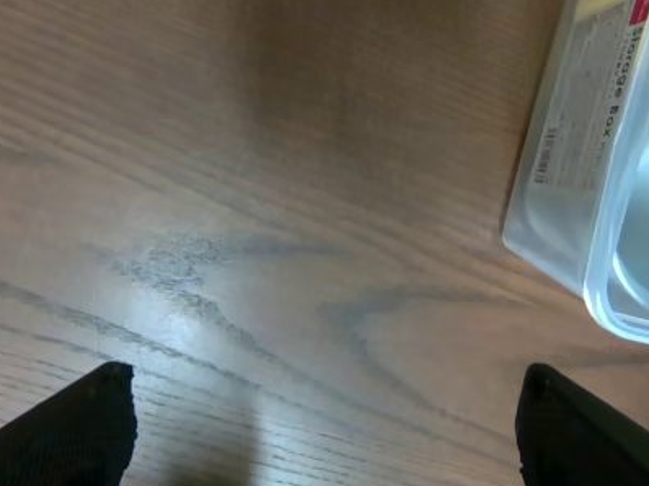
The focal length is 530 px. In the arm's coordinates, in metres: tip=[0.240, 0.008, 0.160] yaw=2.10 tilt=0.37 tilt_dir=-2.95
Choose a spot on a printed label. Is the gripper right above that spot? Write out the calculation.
Printed label: pixel (587, 105)
Going straight down, the gripper lands at: (272, 235)
Error right in the image ≈ 0.121 m
Error up in the image ≈ 0.062 m
Image right, in the arm's axes = (cos(yaw), sin(yaw)) = (cos(2.10), sin(2.10)) = (-0.505, 0.863)
Image up, in the arm's axes = (-sin(yaw), cos(yaw)) = (-0.863, -0.505)
Move = error right * image right + error up * image up = 0.121 * (-0.505, 0.863) + 0.062 * (-0.863, -0.505) = (-0.115, 0.073) m
New position = tip + move = (0.240, 0.008) + (-0.115, 0.073) = (0.125, 0.081) m
Distance to move = sqrt((-0.115)^2 + 0.073^2) = 0.136 m
Lined up (within 0.02 m)? 0.136 >= 0.02, so no
